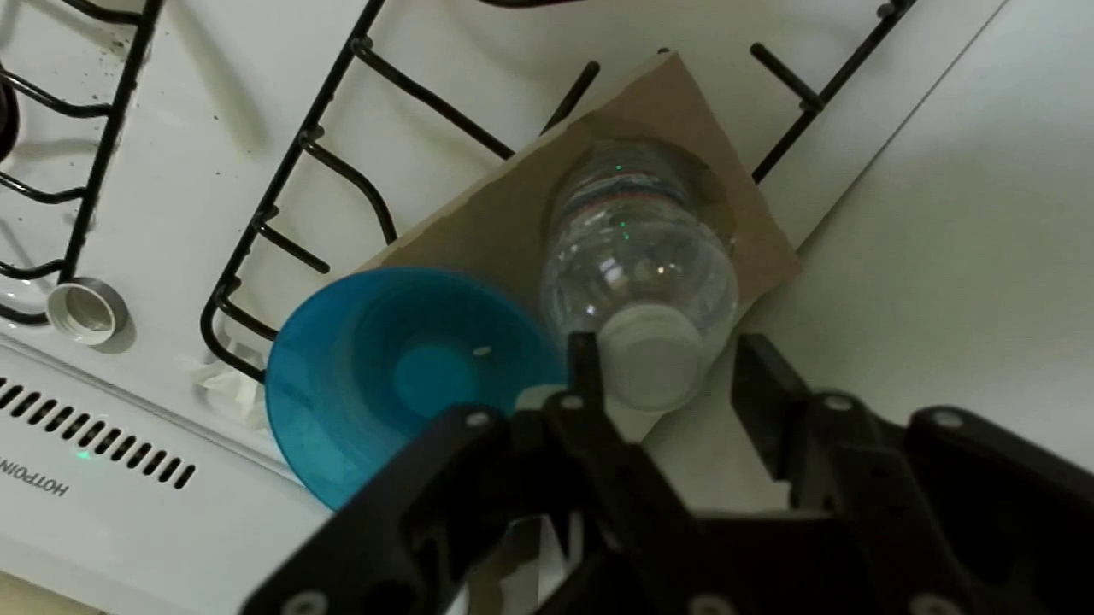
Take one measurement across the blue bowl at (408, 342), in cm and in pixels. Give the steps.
Real size: about 11.2 cm
Edges: (273, 430), (508, 299)
Size in pixels = sqrt((508 - 273)^2 + (430 - 299)^2) = 269 px
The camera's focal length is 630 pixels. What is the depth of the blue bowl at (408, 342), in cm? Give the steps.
Depth = focal length * real size / size in pixels = 630 * 11.2 / 269 = 26.2 cm
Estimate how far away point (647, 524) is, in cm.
8.5
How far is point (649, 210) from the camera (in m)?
0.200
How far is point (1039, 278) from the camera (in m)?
0.245
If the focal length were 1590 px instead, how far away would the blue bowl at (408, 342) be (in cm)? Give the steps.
Depth = focal length * real size / size in pixels = 1590 * 11.2 / 269 = 66.2 cm
